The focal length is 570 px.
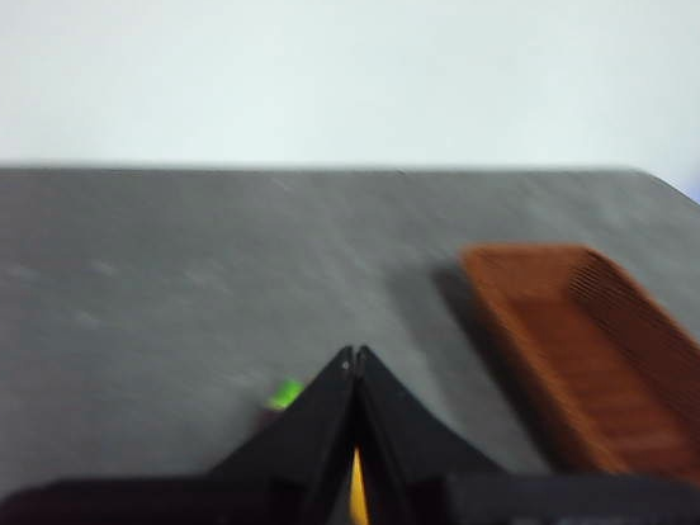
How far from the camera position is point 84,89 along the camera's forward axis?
0.600m

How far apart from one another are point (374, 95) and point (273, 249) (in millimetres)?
257

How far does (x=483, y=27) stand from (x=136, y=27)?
41.5 cm

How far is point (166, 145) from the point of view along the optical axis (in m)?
0.672

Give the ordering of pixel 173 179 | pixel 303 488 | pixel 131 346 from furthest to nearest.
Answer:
1. pixel 173 179
2. pixel 131 346
3. pixel 303 488

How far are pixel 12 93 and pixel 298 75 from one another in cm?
29.8

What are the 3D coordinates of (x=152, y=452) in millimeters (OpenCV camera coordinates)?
(-134, 129, 398)

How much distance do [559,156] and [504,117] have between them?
6.00 inches

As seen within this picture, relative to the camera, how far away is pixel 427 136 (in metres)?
0.803

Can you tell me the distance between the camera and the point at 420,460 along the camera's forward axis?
3.23 inches

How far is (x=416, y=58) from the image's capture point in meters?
0.718

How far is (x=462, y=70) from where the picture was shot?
75.1 cm

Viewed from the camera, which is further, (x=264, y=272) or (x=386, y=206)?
(x=386, y=206)

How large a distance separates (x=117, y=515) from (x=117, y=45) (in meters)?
0.621

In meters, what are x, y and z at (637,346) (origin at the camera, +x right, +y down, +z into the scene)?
(0.287, 0.084, 0.579)

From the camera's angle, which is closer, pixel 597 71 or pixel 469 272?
pixel 469 272

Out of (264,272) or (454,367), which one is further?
(264,272)

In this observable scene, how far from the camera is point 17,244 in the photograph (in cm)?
52.8

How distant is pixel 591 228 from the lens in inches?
32.44

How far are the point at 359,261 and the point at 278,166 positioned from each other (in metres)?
0.200

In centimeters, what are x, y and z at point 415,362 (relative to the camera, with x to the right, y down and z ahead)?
(5.9, 9.1, 52.5)

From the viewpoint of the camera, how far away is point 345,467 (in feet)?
0.378

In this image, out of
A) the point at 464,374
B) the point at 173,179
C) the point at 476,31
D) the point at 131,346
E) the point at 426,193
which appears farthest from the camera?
the point at 426,193
